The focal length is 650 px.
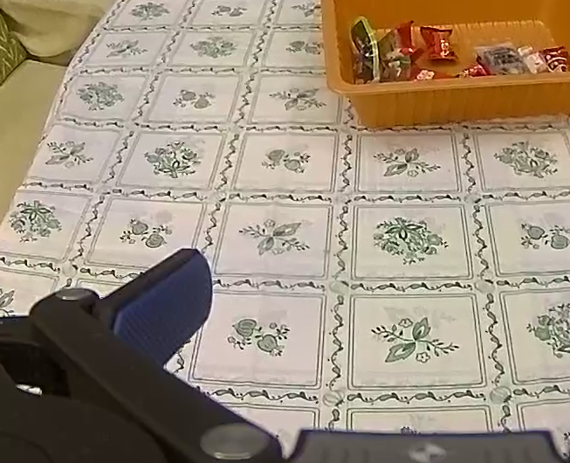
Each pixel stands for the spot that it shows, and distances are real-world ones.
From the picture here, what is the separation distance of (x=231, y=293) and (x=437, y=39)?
0.34 meters

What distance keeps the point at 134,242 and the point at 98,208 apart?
2.16 inches

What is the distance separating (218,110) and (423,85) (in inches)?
7.98

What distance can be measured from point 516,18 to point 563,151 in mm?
214

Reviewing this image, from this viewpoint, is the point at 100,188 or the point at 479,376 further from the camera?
the point at 100,188

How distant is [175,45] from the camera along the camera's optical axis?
2.267 ft

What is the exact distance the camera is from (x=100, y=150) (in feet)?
1.91

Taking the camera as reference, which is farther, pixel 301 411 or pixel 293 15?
pixel 293 15

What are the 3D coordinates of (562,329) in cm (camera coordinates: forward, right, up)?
(40.2, 17.9, -7.1)

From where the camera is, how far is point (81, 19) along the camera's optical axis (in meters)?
1.26

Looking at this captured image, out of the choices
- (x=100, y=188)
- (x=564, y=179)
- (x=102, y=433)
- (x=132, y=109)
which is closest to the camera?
(x=102, y=433)

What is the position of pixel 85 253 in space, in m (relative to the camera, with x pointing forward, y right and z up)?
(0.496, -0.157, -0.022)

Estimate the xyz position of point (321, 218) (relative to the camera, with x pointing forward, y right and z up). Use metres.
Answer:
(0.501, 0.028, 0.010)

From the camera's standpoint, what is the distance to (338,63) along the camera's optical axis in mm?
530

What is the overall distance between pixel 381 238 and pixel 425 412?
14.7 cm

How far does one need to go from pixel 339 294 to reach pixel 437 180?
13.8 cm

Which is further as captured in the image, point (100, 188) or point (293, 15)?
point (293, 15)

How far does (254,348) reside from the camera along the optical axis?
16.80 inches

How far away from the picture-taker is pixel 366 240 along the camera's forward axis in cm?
48.0

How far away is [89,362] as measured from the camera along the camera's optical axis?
84 millimetres

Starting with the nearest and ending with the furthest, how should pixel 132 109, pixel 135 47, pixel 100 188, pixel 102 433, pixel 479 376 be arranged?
pixel 102 433
pixel 479 376
pixel 100 188
pixel 132 109
pixel 135 47

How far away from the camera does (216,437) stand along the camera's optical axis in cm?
6.9

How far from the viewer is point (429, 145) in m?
0.55
